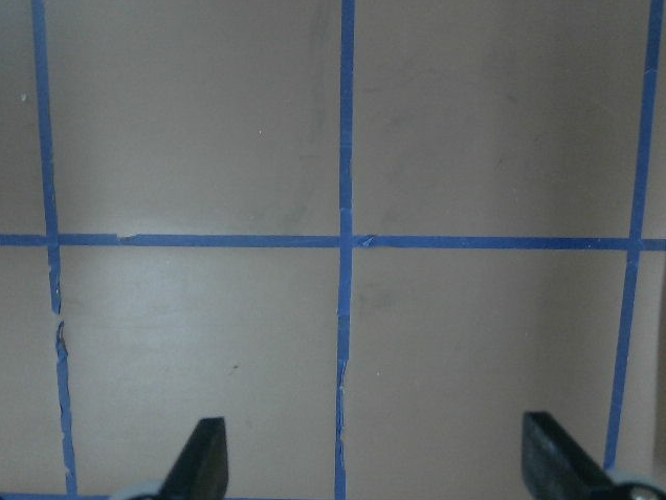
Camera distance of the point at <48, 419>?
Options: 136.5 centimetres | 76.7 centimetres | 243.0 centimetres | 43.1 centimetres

43.1 centimetres

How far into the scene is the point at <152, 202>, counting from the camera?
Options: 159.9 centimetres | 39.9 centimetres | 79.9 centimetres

39.9 centimetres

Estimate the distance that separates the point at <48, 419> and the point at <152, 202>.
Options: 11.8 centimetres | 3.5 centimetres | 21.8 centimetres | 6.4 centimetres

21.8 centimetres

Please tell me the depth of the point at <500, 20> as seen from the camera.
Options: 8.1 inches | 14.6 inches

14.6 inches

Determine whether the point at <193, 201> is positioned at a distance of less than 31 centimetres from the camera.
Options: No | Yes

No

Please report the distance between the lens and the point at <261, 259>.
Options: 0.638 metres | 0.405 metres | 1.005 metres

0.405 metres

